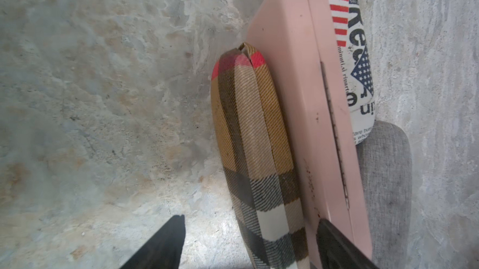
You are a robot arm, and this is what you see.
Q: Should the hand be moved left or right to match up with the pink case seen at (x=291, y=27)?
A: right
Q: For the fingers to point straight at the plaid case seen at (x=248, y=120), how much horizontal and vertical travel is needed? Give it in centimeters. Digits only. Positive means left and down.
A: +0.2, -4.6
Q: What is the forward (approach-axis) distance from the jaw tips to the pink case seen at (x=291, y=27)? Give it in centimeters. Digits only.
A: 4.0
